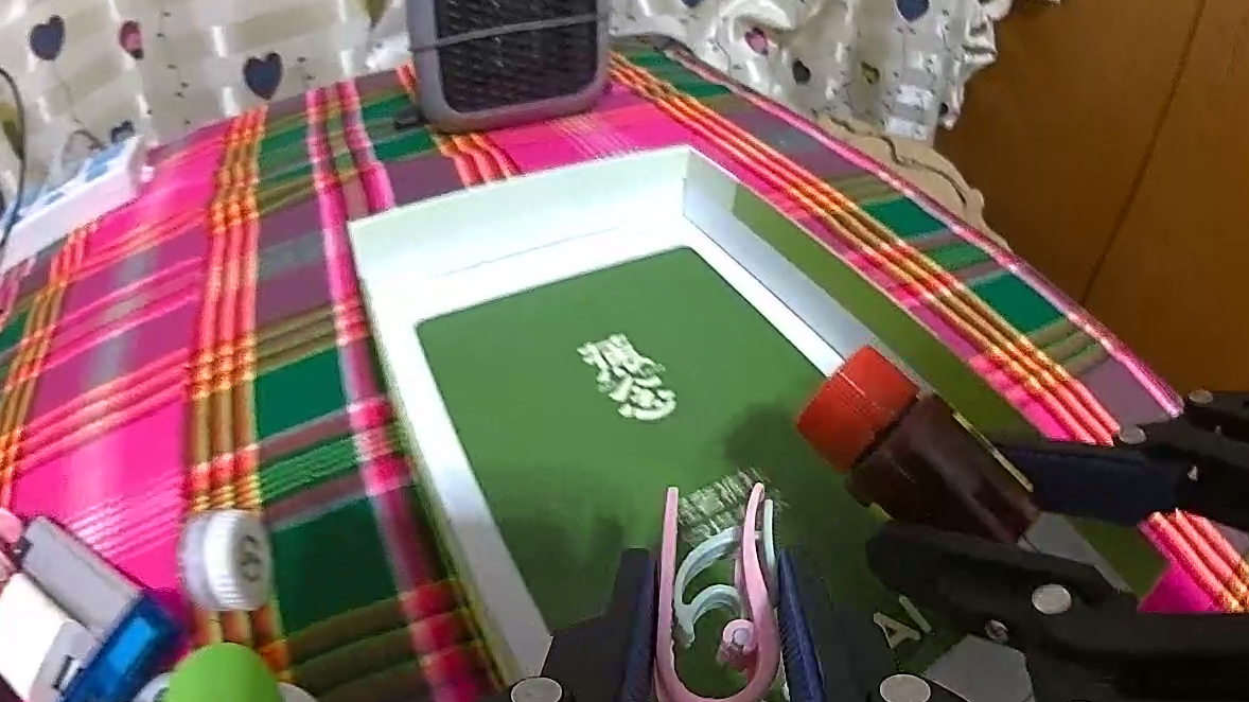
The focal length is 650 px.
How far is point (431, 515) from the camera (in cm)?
17.2
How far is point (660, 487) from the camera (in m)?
0.18
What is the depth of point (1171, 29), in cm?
58.9
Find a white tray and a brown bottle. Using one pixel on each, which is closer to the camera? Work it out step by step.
White tray: at (523, 230), depth ~ 24.5 cm
Brown bottle: at (913, 445), depth ~ 13.4 cm
Depths: 13.4 < 24.5
Answer: brown bottle
